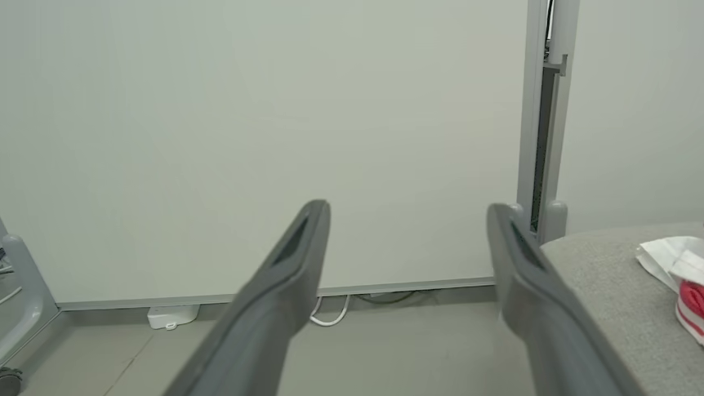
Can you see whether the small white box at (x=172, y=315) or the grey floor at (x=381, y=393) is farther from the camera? The small white box is more distant.
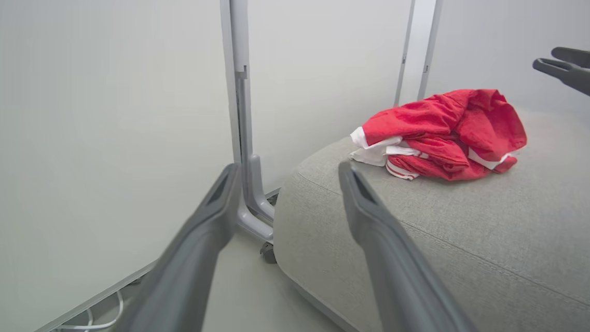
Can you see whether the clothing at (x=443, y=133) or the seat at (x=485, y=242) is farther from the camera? The clothing is more distant.
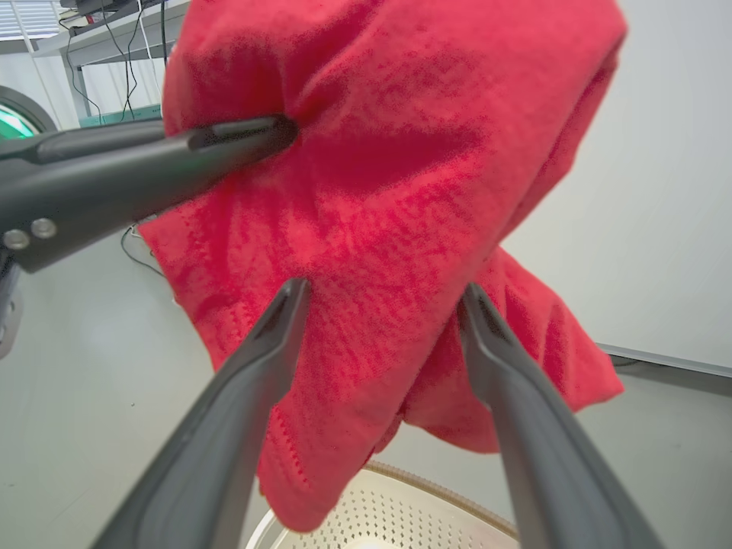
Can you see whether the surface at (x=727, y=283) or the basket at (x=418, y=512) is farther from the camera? The surface at (x=727, y=283) is more distant.
